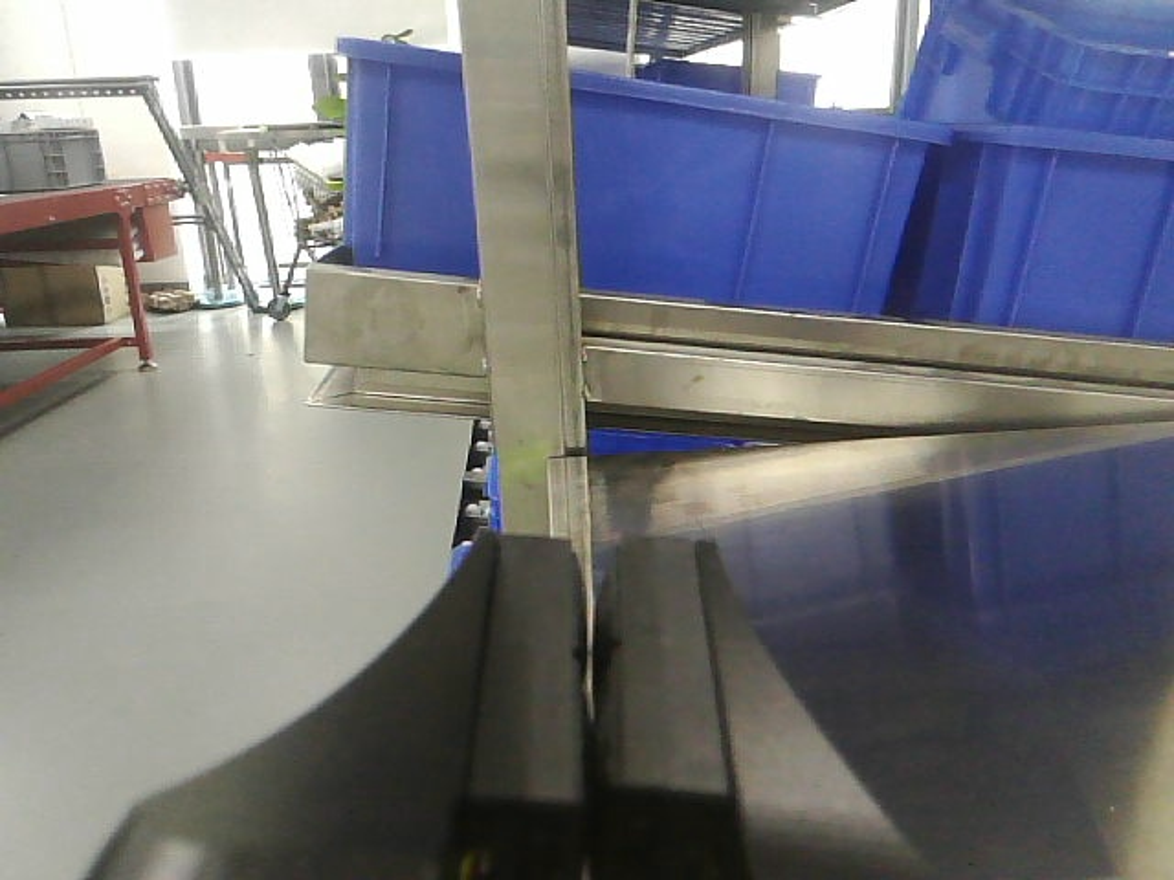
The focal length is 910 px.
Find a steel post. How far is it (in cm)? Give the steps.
Pixel: (523, 275)
Opposite edges: (481, 266), (576, 262)
Span in the image = sqrt((576 - 481)^2 + (266 - 262)^2) = 95 px
True span: about 6.0 cm
Depth = focal length * true span / span in the image = 910 * 6.0 / 95 = 57.5 cm
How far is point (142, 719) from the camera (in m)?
1.36
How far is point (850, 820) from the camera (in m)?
0.07
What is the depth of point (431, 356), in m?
0.63
